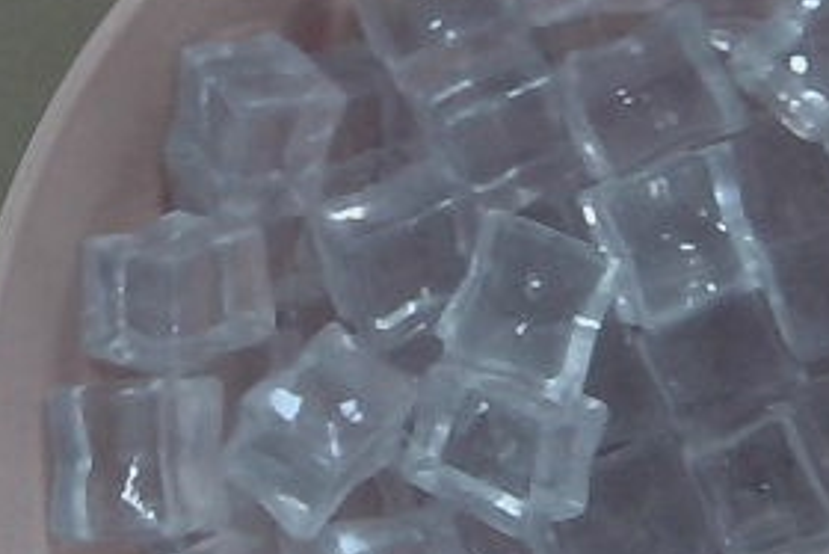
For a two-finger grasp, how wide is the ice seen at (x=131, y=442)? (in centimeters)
2.5cm

